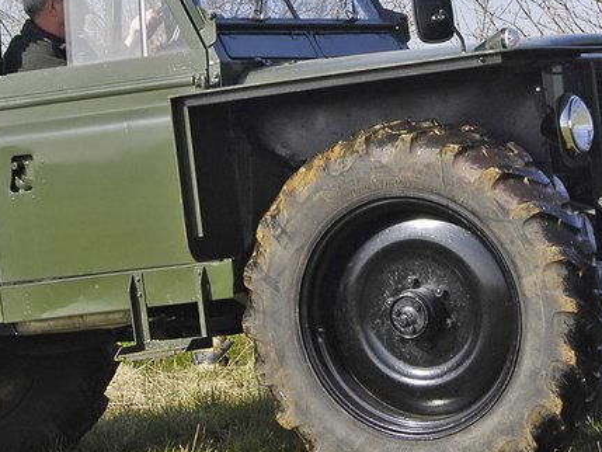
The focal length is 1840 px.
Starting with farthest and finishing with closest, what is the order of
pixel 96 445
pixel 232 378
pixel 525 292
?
pixel 232 378 > pixel 96 445 > pixel 525 292

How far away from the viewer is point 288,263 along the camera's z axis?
6.87 meters

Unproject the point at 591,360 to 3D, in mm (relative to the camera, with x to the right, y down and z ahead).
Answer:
(1000, 462, 6462)

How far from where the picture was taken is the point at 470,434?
21.7 ft

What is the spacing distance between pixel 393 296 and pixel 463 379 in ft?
1.32

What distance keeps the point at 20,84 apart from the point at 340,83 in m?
1.55

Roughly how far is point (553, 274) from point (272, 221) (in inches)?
44.1

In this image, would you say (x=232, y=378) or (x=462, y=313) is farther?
(x=232, y=378)

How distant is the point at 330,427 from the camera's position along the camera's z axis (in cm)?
683

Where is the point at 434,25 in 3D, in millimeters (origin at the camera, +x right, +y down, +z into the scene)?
(552, -831, 7670)

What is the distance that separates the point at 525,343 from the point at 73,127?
6.71ft

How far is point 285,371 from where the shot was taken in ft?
22.6

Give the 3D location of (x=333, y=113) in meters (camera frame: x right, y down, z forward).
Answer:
(0.13, -0.44, 7.17)

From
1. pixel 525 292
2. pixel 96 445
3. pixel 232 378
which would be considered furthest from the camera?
pixel 232 378

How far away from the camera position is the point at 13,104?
24.6 feet

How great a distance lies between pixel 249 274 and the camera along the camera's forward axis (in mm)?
6963

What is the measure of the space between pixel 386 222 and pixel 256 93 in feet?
2.26

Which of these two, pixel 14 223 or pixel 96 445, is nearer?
pixel 14 223

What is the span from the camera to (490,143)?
661 centimetres

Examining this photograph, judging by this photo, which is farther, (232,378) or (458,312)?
(232,378)

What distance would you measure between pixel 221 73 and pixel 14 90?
0.98 m

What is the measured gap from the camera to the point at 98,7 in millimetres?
7486

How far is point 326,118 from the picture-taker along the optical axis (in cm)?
719
